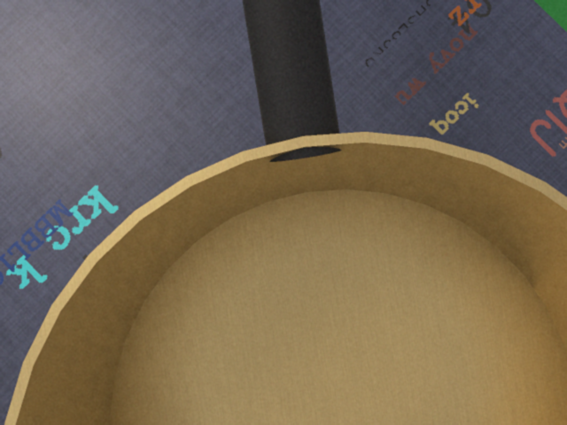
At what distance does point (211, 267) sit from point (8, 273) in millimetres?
85

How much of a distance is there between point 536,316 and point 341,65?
12.9 centimetres

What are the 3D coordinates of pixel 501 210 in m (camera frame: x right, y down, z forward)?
(0.073, -0.001, 0.286)

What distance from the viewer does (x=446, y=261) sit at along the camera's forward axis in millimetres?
348

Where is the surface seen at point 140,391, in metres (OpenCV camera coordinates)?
(-0.058, 0.073, 0.348)

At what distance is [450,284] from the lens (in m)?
0.347

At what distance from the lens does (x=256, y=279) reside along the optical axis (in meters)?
0.349

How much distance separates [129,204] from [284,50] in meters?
0.141

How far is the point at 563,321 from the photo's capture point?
33.1cm

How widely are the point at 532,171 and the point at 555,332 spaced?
66 millimetres

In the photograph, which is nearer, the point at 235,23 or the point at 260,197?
the point at 260,197

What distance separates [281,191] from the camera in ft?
1.079

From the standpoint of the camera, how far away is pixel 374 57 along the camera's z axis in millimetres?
358

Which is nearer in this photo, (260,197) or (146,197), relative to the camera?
(260,197)

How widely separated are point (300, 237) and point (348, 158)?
8.8 centimetres

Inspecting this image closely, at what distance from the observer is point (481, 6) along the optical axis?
0.358 m

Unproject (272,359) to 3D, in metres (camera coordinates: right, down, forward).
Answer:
(-0.004, 0.060, 0.347)

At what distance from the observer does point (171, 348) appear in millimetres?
348

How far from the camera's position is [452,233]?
0.348 m

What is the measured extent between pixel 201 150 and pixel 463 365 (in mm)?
138
